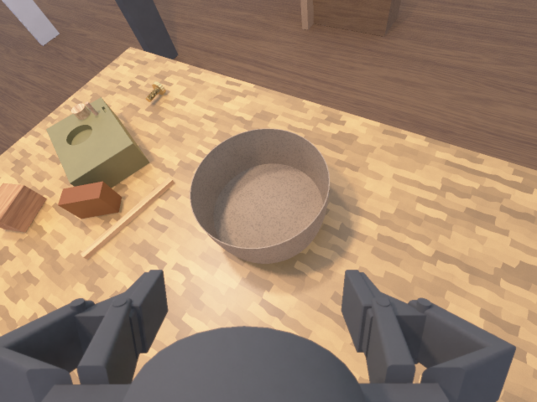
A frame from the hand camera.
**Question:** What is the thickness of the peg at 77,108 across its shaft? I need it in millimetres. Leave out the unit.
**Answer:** 25

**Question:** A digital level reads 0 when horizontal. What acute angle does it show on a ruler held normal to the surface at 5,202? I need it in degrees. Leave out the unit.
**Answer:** 89

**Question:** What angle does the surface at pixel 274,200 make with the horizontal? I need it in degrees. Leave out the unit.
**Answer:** 0

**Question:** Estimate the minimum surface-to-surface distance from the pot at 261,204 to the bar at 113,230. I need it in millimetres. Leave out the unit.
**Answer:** 89

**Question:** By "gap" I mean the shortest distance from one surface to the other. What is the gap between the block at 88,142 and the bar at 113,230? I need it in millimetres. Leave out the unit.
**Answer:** 66

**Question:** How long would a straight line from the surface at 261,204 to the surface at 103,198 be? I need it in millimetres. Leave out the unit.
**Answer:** 248

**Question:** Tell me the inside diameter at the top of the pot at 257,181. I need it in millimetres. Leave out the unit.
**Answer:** 179

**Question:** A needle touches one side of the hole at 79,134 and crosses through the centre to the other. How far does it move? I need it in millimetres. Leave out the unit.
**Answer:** 48

